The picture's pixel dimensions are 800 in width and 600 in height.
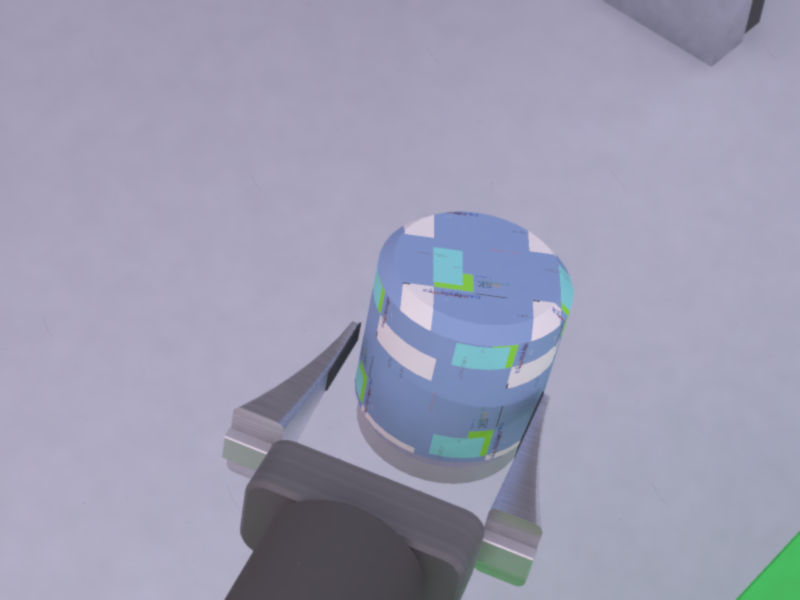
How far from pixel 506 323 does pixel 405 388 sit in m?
0.055

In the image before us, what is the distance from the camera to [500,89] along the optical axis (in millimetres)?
2214

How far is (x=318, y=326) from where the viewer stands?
1.947 m

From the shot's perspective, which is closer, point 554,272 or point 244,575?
point 244,575

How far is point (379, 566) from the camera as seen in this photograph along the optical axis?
53.8 cm

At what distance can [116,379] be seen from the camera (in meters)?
1.895

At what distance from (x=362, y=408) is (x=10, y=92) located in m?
1.673

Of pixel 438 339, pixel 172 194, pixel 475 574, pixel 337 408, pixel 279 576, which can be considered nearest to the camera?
pixel 279 576

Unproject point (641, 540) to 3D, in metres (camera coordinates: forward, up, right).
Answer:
(1.756, -0.280, 0.281)

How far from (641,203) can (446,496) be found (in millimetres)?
541

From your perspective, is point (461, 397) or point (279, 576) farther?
point (461, 397)

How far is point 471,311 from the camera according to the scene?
0.614m

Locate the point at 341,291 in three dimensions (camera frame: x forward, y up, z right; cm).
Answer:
(198.2, 1.1, -7.7)

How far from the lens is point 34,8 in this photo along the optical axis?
2.321 meters

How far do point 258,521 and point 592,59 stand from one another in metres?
1.766

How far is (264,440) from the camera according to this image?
0.601 meters

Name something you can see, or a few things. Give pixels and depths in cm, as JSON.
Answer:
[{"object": "jar", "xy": [458, 344], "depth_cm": 61.0}]

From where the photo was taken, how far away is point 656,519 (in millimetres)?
1773
